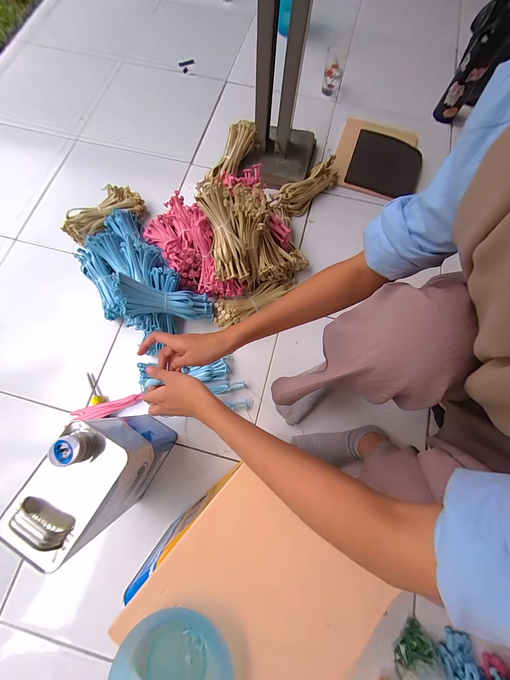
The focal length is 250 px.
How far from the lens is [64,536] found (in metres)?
0.321

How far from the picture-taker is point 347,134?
29.75 inches

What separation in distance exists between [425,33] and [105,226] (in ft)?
4.534

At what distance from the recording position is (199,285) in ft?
1.997

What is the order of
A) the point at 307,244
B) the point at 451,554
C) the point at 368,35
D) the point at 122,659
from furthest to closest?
the point at 368,35 → the point at 307,244 → the point at 122,659 → the point at 451,554

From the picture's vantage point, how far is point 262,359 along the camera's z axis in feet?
2.057

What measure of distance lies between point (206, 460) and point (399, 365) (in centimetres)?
48.5

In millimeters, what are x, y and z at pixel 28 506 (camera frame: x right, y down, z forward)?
(-309, 227, 338)

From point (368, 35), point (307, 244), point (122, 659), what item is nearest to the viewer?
point (122, 659)

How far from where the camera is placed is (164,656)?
11.18 inches

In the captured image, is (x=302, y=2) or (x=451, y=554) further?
(x=302, y=2)

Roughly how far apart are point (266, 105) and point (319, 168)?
0.658 feet

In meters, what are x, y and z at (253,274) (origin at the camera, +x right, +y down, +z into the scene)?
(-0.003, -0.157, 0.595)

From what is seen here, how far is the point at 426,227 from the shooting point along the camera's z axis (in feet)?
0.780

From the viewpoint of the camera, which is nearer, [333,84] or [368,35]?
[333,84]

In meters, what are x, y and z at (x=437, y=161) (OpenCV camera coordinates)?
(0.579, -0.567, 0.785)

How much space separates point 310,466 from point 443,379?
13.7 centimetres

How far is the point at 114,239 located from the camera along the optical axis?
625 mm

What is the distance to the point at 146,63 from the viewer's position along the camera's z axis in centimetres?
84.4

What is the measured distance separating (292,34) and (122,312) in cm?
64.0

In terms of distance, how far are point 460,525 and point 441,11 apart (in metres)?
1.651

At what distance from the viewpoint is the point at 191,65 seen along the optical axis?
0.855 m

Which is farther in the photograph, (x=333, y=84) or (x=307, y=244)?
(x=333, y=84)
